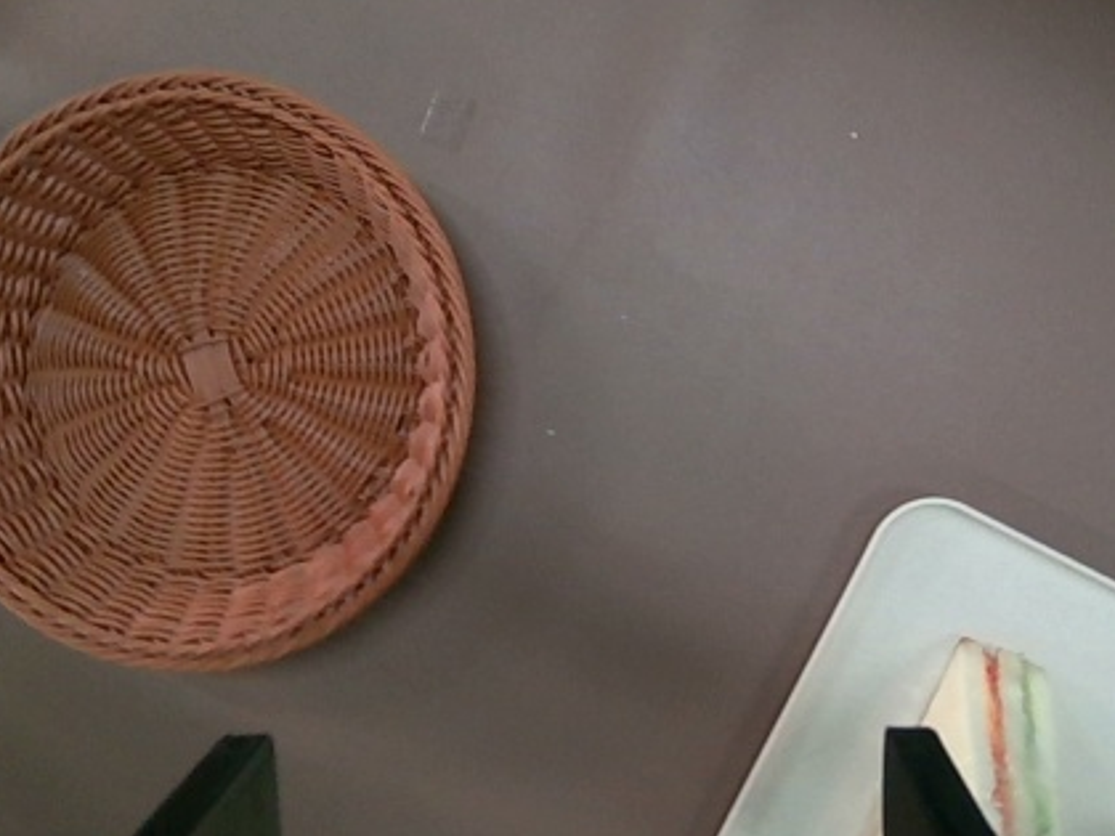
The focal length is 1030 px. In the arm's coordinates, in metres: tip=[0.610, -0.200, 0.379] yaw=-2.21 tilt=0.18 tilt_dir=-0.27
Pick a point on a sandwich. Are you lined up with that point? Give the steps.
Sandwich: pixel (980, 741)
Where the gripper would land: (671, 468)
Error right in the picture ≈ 0.148 m
Error up in the picture ≈ -0.125 m
Picture right, in the arm's axes = (cos(yaw), sin(yaw)) = (cos(-2.21), sin(-2.21)) = (-0.597, -0.803)
Picture up, in the arm's axes = (-sin(yaw), cos(yaw)) = (0.803, -0.597)
Move = error right * picture right + error up * picture up = 0.148 * (-0.597, -0.803) + (-0.125) * (0.803, -0.597) = (-0.189, -0.044) m
New position = tip + move = (0.610, -0.200) + (-0.189, -0.044) = (0.421, -0.244) m
Distance to move = sqrt((-0.189)^2 + (-0.044)^2) = 0.194 m
Lined up (within 0.02 m)? 0.194 >= 0.02, so no
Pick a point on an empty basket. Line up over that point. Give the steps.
Empty basket: pixel (192, 367)
Where the gripper would land: (671, 468)
Error right in the picture ≈ -0.253 m
Error up in the picture ≈ 0.056 m
Picture right, in the arm's axes = (cos(yaw), sin(yaw)) = (cos(-2.21), sin(-2.21)) = (-0.597, -0.803)
Picture up, in the arm's axes = (-sin(yaw), cos(yaw)) = (0.803, -0.597)
Move = error right * picture right + error up * picture up = -0.253 * (-0.597, -0.803) + 0.056 * (0.803, -0.597) = (0.196, 0.170) m
New position = tip + move = (0.610, -0.200) + (0.196, 0.170) = (0.806, -0.030) m
Distance to move = sqrt(0.196^2 + 0.170^2) = 0.259 m
Already lined up (within 0.02 m)? 0.259 >= 0.02, so no
